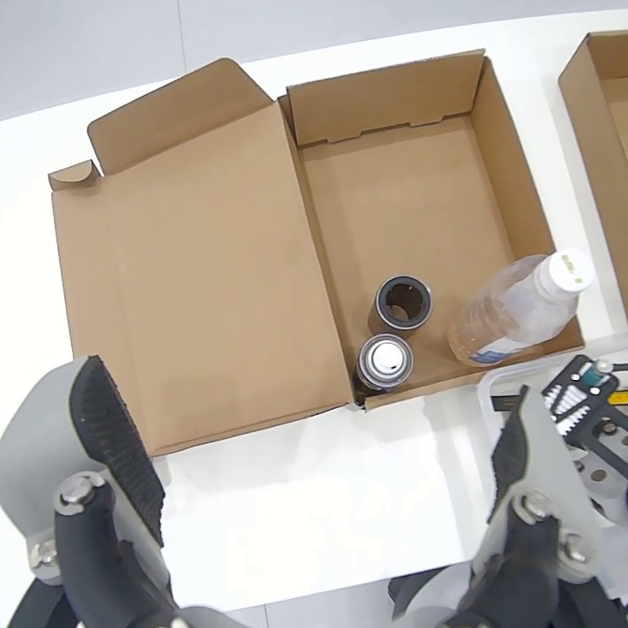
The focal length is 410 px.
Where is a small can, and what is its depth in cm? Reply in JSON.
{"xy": [382, 365], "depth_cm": 32.7}
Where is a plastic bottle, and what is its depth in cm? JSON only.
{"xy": [531, 299], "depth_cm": 27.8}
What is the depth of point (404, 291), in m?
0.375
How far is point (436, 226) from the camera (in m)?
0.446
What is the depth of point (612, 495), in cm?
30.0
